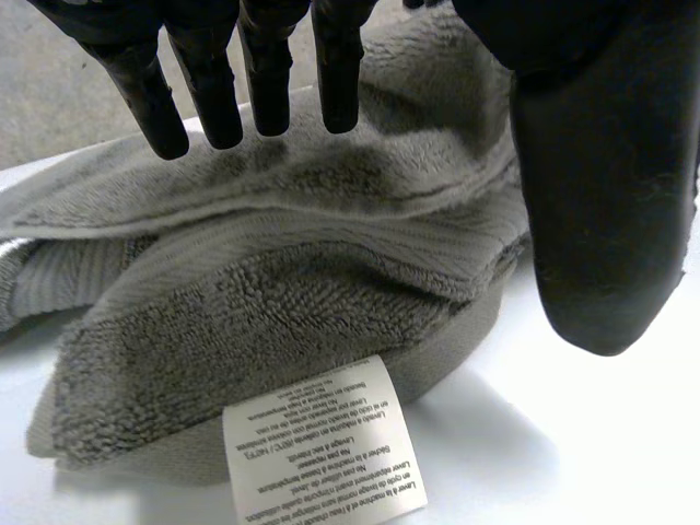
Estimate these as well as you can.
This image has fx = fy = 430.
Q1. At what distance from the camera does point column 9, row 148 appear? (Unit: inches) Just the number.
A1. 22.6

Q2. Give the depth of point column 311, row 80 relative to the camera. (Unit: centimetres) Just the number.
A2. 73.6

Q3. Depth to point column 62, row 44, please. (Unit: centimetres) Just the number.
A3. 55.8

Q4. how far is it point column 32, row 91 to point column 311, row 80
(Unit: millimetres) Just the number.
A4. 403

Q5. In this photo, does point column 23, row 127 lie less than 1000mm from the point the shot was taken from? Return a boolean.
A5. True

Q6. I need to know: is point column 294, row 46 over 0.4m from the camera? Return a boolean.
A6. True

